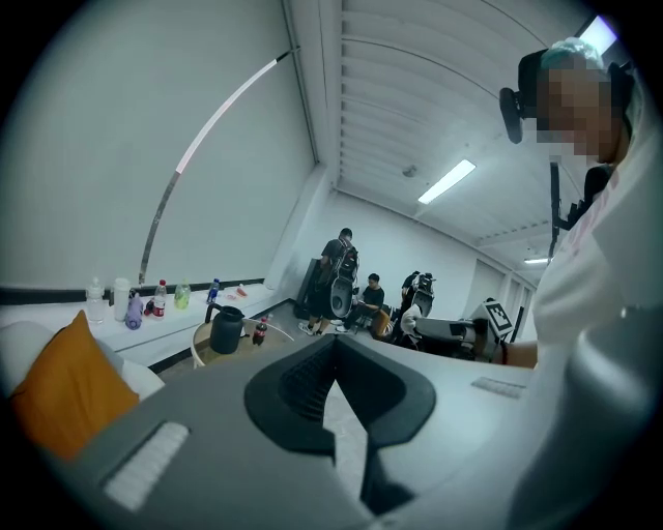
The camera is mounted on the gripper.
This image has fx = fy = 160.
(1) So how much further back is the surface at (269,247) than the teapot at (227,329), then? I need it in feet. Number only.
Solution: 4.9
(2) Is the surface at (238,244) nearer to the camera than the surface at (350,175), or the other way round?
Solution: surface at (238,244)
(3) The surface at (340,175) vs the surface at (265,261): is the first one nearer the camera? Reply YES or NO.
Solution: NO
(4) Estimate the distance from the camera to the surface at (451,198). I need it in feet. Number only.
Solution: 7.6
(5) Range to the surface at (356,319)? I need it in feet. Number only.
Solution: 10.6
(6) So how far is the surface at (238,244) from the teapot at (227,329)? I need it in feet. Number only.
Solution: 3.4
